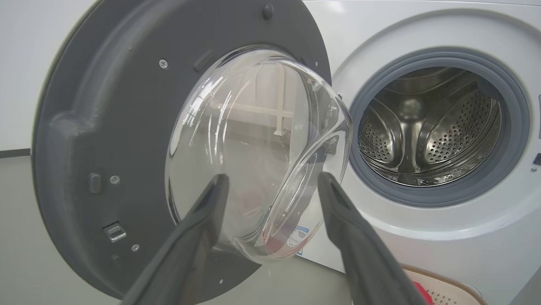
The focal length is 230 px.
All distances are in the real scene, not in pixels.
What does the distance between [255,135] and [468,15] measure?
1.393 feet

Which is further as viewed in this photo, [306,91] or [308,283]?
[308,283]

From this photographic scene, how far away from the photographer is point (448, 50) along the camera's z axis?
38.8cm

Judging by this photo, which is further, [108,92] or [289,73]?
[289,73]

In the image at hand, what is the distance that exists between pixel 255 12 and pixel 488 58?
1.390ft

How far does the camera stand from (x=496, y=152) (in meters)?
0.433

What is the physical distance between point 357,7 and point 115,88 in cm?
43.9

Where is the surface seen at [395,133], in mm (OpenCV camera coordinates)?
(447, -66, 791)

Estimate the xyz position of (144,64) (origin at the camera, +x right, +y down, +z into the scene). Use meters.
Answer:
(-0.098, -0.068, 0.170)

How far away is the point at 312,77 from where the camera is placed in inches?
11.99

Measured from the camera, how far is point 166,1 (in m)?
0.172

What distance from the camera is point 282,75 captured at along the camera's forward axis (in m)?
0.275

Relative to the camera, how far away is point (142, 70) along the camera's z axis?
0.559ft

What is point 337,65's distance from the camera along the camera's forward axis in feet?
1.515

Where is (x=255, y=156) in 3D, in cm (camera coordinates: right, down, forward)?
(-1.7, 0.5, 26.9)

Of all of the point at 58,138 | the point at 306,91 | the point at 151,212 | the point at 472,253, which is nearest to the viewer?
the point at 58,138

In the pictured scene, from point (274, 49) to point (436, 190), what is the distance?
19.32 inches

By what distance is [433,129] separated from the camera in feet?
2.356

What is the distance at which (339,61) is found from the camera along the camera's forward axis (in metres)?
0.457

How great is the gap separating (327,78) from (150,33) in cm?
32.4

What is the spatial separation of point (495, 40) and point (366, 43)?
0.688ft

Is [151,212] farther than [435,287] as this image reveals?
No

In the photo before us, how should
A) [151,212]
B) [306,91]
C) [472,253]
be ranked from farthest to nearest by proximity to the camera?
[472,253] > [306,91] > [151,212]
